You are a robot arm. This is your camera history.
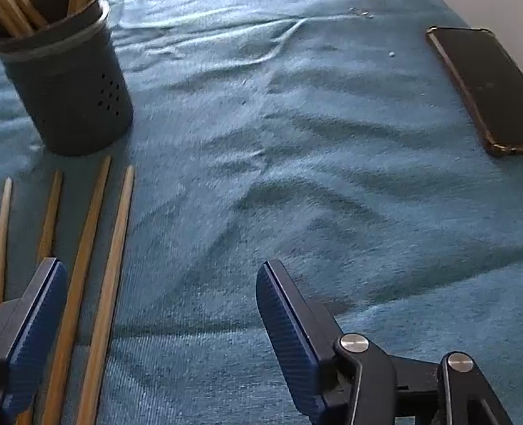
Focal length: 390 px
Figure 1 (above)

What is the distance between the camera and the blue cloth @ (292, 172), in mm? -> 232
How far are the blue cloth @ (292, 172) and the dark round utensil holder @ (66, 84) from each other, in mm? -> 148
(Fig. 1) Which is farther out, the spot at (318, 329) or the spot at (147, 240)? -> spot at (147, 240)
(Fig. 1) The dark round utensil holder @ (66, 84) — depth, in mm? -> 200
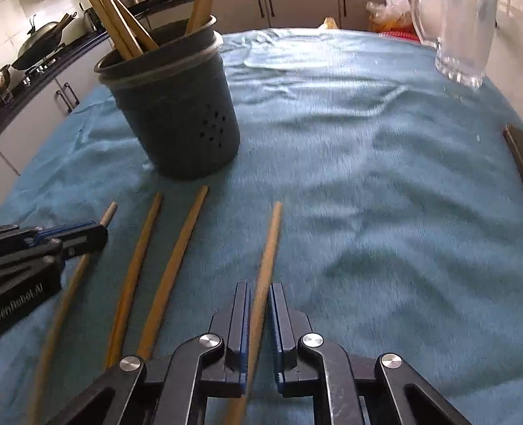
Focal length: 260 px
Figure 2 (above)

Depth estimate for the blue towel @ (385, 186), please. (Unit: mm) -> 156
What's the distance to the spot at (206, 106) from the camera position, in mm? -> 146
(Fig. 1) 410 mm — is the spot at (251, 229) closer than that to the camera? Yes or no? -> Yes.
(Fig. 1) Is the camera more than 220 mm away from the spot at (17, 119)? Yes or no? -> Yes.
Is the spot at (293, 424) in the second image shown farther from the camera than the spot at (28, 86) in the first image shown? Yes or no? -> No.
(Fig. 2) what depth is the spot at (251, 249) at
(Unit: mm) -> 145
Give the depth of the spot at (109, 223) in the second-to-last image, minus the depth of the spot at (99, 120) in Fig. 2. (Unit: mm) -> -73
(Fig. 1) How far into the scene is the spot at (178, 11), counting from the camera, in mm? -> 376
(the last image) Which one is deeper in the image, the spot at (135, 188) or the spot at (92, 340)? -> spot at (135, 188)
